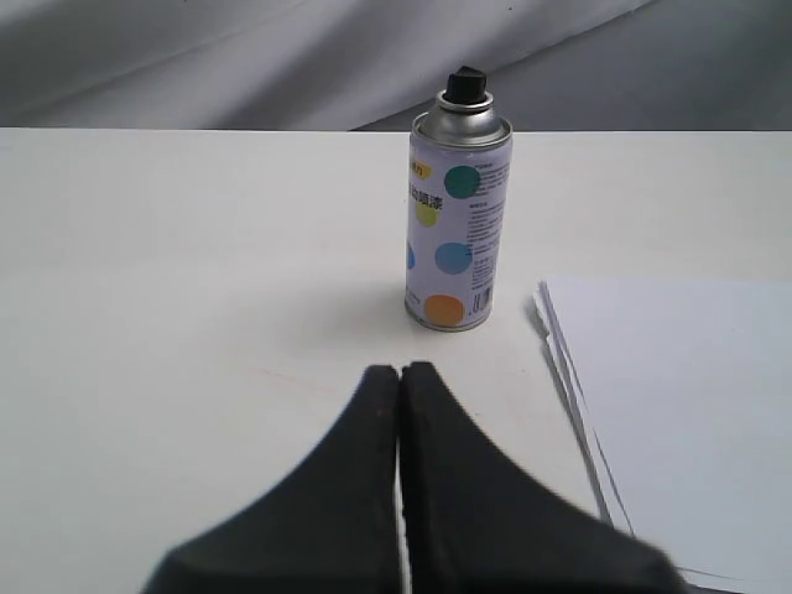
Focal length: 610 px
the spray can width estimate: 2.2 inches.
the spray can overall length: 6.3 inches.
the paper camera range: 14.4 inches.
measured depth of the spray can: 12.6 inches.
